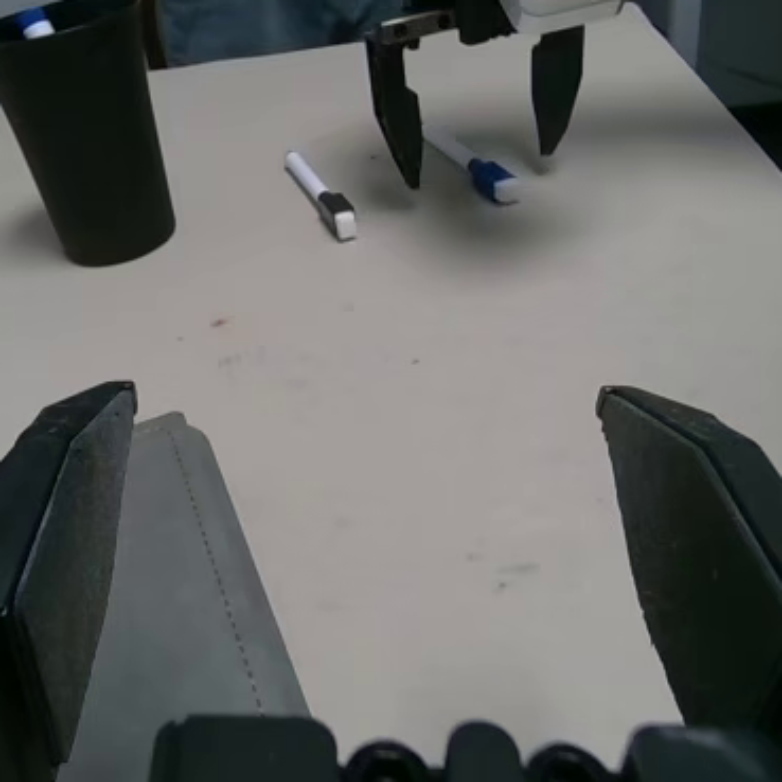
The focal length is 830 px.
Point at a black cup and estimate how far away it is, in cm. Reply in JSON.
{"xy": [70, 90], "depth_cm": 35.7}
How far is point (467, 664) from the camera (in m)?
0.198
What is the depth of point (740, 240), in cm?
32.8
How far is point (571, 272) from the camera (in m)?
0.332
